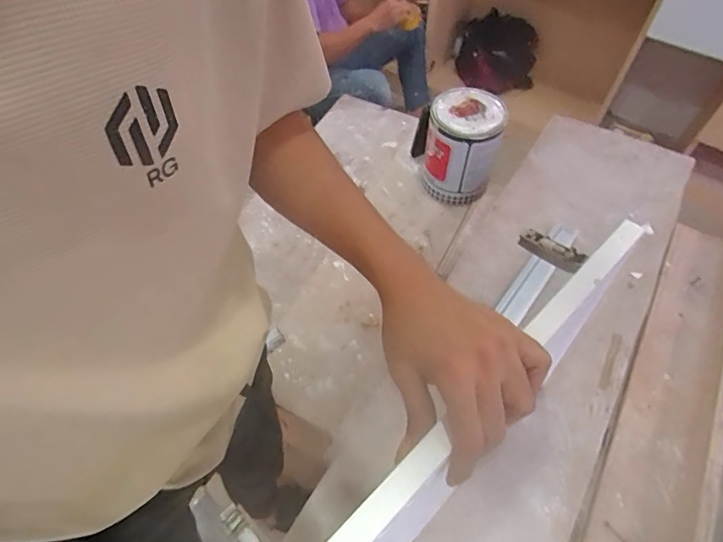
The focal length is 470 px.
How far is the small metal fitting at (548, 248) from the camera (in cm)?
46.8
